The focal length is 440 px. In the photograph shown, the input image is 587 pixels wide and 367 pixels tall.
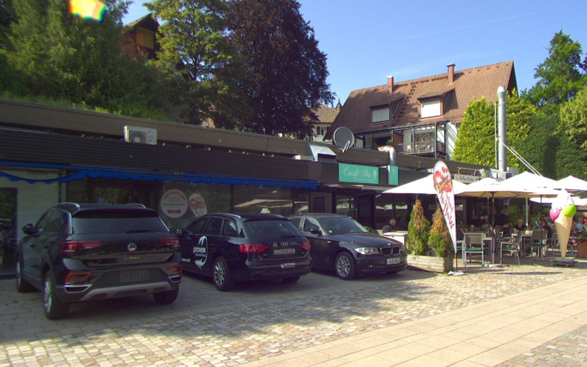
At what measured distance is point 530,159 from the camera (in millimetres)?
28919

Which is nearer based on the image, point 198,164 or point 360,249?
point 360,249

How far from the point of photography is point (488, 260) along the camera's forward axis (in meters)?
12.9

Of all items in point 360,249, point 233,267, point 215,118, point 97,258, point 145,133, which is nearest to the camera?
point 97,258

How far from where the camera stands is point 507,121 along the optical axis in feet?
99.1

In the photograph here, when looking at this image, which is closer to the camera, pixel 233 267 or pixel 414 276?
pixel 233 267

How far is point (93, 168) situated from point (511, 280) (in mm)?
9715

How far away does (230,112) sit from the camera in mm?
36683

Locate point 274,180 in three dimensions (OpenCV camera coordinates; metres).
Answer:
(-0.58, -0.07, 13.46)

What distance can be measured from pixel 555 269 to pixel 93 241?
407 inches

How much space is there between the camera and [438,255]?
10412 mm

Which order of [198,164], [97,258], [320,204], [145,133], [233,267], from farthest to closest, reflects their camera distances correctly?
[320,204] → [145,133] → [198,164] → [233,267] → [97,258]

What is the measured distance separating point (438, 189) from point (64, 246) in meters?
7.42

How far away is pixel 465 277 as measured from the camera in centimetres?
941

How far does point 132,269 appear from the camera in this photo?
614cm

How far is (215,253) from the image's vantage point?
861 centimetres

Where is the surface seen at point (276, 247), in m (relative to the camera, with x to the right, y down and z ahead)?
(-0.29, 1.08, 7.63)

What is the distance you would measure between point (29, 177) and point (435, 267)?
399 inches

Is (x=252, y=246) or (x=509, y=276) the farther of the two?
(x=509, y=276)

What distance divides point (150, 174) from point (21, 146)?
8.94 feet

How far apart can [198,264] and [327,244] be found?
2.91 metres

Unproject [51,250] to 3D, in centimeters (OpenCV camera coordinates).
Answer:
(-318, 86, 597)

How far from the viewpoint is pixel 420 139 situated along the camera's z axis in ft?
137
